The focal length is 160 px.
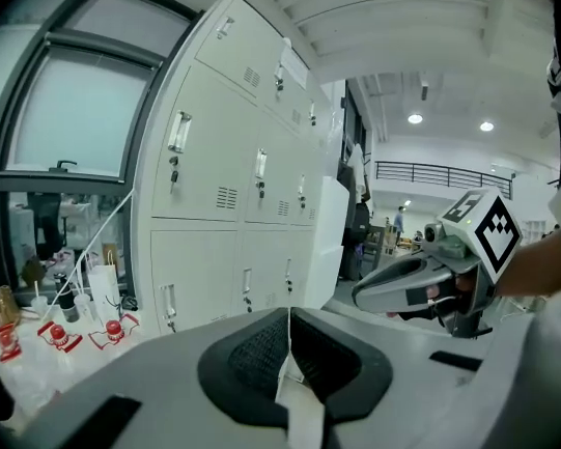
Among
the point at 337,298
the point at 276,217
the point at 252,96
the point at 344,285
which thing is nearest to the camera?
the point at 252,96

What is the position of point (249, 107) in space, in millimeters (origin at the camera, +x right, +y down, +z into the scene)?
(-115, -421, 491)

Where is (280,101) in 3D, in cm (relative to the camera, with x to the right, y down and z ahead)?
(-0.6, -55.0, 60.2)

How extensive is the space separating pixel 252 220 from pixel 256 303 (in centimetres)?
39.0

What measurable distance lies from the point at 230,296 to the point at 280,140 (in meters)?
0.67

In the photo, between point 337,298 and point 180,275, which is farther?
point 337,298

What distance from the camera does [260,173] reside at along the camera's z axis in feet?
1.94

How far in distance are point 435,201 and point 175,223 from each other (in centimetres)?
860.5

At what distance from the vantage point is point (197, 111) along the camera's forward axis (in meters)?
0.36

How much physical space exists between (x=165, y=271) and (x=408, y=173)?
820.1cm

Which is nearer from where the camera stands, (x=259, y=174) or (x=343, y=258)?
(x=259, y=174)

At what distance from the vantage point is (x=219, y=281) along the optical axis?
1.668ft

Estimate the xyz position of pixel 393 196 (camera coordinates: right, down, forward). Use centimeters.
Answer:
(522.7, -135.8, 627.1)

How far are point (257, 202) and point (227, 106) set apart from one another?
0.35 metres

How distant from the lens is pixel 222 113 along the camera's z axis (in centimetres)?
42.1

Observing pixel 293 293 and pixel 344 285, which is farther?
pixel 344 285

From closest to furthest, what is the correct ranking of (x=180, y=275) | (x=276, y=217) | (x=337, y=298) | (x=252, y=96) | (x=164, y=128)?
(x=164, y=128) → (x=180, y=275) → (x=252, y=96) → (x=276, y=217) → (x=337, y=298)

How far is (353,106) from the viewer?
421.8cm

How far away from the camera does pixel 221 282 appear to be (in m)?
0.51

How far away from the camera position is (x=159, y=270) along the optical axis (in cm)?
35.0

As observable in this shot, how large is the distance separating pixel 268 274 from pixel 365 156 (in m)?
6.68

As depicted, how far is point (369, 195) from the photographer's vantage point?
1770mm

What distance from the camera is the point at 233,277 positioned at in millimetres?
557
